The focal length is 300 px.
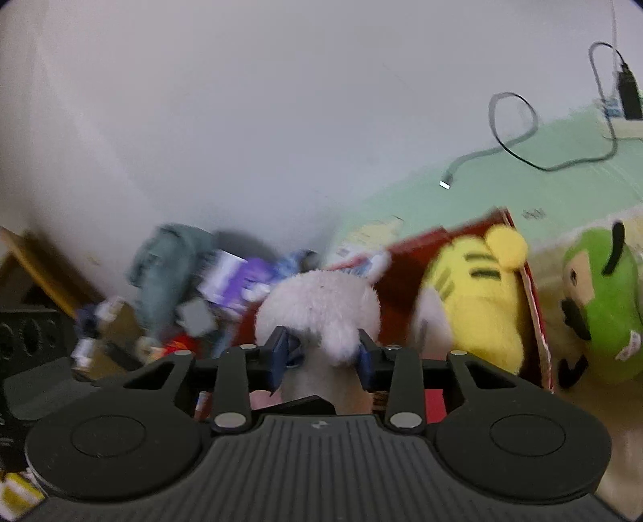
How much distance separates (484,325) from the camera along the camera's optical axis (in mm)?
118

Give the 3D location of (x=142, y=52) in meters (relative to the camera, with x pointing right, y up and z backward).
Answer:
(-0.443, 0.518, -0.510)

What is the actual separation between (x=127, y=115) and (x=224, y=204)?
41.9cm

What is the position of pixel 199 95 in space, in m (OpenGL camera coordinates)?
(-0.283, 0.385, -0.582)

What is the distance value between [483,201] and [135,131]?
35.25 inches

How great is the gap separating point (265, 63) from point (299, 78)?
7.7 centimetres

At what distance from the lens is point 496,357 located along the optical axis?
4.32 inches

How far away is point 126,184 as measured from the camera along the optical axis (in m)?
0.873

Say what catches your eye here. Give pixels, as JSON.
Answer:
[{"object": "green plush", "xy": [603, 305]}, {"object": "white plush rabbit", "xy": [321, 309]}]

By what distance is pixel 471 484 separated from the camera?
0.037 m

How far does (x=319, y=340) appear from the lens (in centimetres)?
12.8

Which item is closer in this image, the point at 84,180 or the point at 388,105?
the point at 388,105

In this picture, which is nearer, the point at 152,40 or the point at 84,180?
the point at 152,40

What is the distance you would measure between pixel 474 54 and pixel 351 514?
1.921 ft

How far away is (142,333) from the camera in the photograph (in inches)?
42.02

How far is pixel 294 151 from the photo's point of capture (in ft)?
2.086

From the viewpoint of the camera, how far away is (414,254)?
23.4cm

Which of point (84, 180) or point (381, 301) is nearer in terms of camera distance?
point (381, 301)
